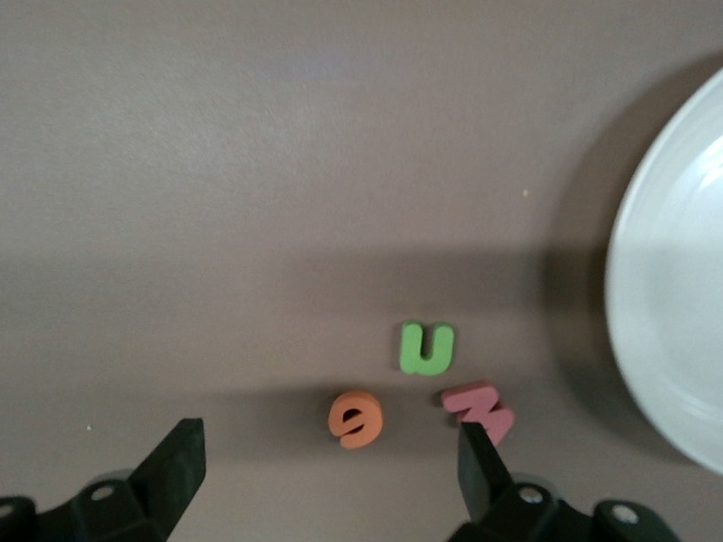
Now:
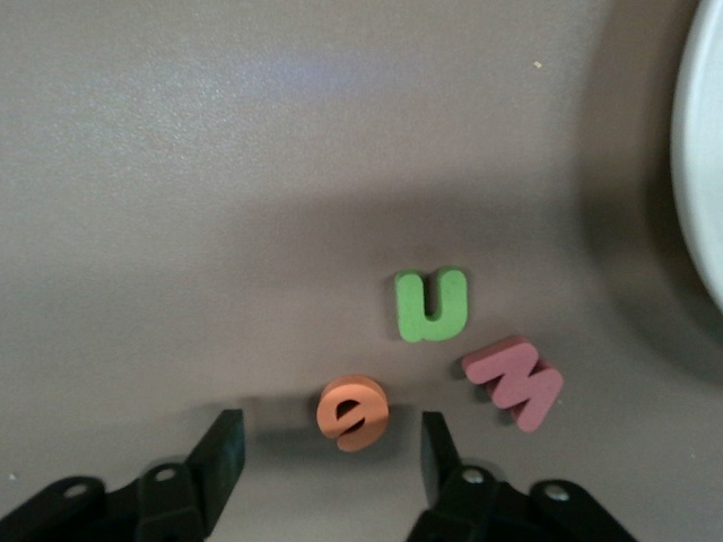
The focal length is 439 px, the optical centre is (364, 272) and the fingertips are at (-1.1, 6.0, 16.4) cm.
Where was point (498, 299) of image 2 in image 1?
[475, 352]
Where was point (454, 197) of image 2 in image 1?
[455, 272]
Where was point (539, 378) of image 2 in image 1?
[496, 415]
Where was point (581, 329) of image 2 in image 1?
[533, 382]
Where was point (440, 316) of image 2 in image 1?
[430, 358]
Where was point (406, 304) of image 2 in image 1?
[407, 345]
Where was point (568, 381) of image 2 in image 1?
[518, 419]
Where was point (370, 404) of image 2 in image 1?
[369, 415]
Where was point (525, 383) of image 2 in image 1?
[486, 417]
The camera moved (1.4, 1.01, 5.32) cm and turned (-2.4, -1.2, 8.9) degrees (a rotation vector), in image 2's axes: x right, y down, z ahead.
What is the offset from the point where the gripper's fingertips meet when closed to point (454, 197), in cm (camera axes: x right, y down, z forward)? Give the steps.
In image 1: (455, 272)
Lens distortion: small
Corrected for the turn = (455, 272) rotated by (2.4, 1.2, -8.9) degrees = (462, 239)
Disparity in y = 239 - 197 = 42 px
Pixels from centre = 239 - 272 = -33 px
Depth = (focal length * move down - pixels from centre * move ahead) / disparity = (439 * 1.01 - (-33) * 5.32) / 42 = (443.39 - (-175.56)) / 42 = 618.95 / 42 = 14.7 cm
Right of the camera = (x - centre x) * depth / focal length = (454 - 364) * 14.7 / 439 = 3.0 cm
Down from the camera = (y - centre y) * depth / focal length = (197 - 272) * 14.7 / 439 = -2.5 cm
Offset = (right, down, depth) - fingertips = (3.0, -2.5, 14.7) - (-1.1, 6.0, 16.4) = (4.1, -8.5, -1.7) cm
Between the fingers? no
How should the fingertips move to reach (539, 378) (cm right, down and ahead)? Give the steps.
In image 1: (496, 415)
Lens distortion: small
Corrected for the turn = (496, 415) rotated by (2.4, 1.2, -8.9) degrees = (524, 373)
Disparity in x = 524 - 539 = -15 px
Pixels from centre = 524 - 364 = 160 px
Depth = (focal length * move right - pixels from centre * move ahead) / disparity = (439 * 1.4 - 160 * 5.32) / (-15) = (614.6 - 851.2) / (-15) = -236.6 / (-15) = 15.8 cm
Right of the camera = (x - centre x) * depth / focal length = (539 - 364) * 15.8 / 439 = 6.3 cm
Down from the camera = (y - centre y) * depth / focal length = (378 - 272) * 15.8 / 439 = 3.8 cm
Offset = (right, down, depth) - fingertips = (6.3, 3.8, 15.8) - (-1.1, 6.0, 16.4) = (7.4, -2.2, -0.6) cm
Between the fingers? no
